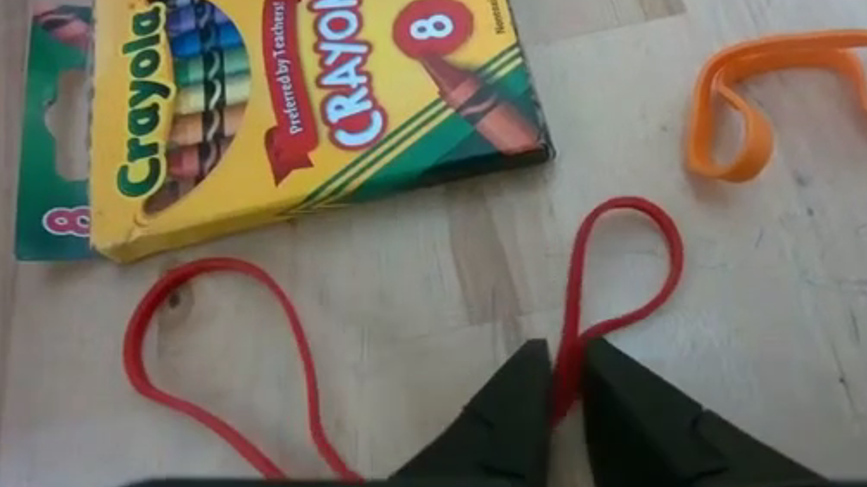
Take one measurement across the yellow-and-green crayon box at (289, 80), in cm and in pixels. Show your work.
Real size ≈ 9.6 cm
Edges: (92, 127), (514, 27)
Apparent size = √((514 - 92)² + (127 - 27)²) = 434 px
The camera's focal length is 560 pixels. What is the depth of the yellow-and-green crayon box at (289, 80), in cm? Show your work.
Depth = focal length · real size / apparent size = 560 · 9.6 / 434 = 12.4 cm
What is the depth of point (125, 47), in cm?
12.8
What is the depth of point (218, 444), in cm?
11.3
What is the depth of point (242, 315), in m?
0.12
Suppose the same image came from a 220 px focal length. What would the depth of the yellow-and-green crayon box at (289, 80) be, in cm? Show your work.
Depth = focal length · real size / apparent size = 220 · 9.6 / 434 = 4.9 cm
